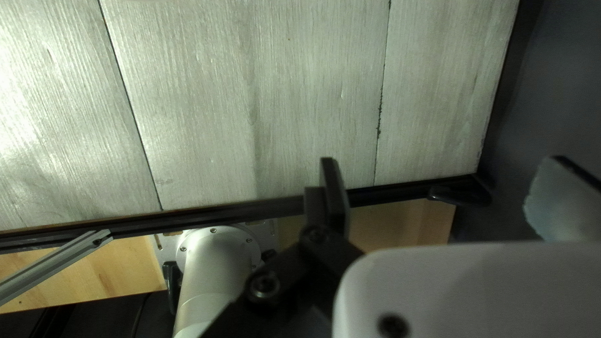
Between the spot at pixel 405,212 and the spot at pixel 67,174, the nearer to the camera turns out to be the spot at pixel 67,174.
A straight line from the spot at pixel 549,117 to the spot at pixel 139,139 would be 0.486 m long.
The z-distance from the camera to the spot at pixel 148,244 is 0.504 m.
